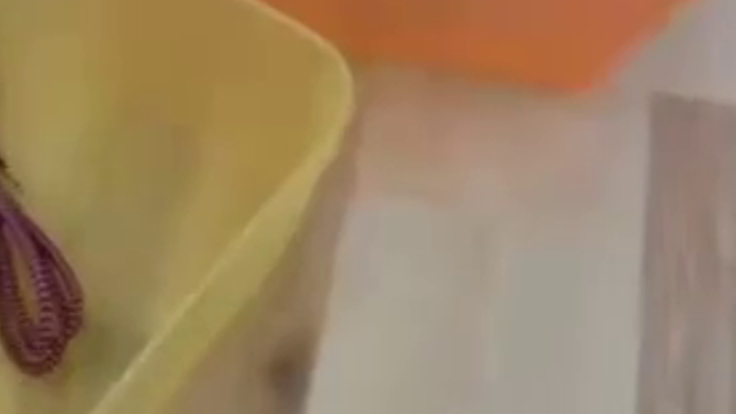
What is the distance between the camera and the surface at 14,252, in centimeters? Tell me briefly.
I'd say 23.5 cm.
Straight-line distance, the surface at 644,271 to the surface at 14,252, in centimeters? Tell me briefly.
I'd say 18.3 cm.
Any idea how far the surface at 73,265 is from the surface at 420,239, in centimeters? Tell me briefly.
10.3 cm
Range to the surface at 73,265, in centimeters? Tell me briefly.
That's 24.4 cm.
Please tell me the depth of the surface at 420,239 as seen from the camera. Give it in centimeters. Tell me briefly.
The surface at 420,239 sits about 26.7 cm away.
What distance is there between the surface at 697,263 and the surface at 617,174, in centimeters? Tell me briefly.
Approximately 3.5 cm.
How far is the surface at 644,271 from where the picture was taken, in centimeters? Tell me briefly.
Roughly 27.3 cm.
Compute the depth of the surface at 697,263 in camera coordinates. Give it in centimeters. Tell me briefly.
Close to 27.6 cm.
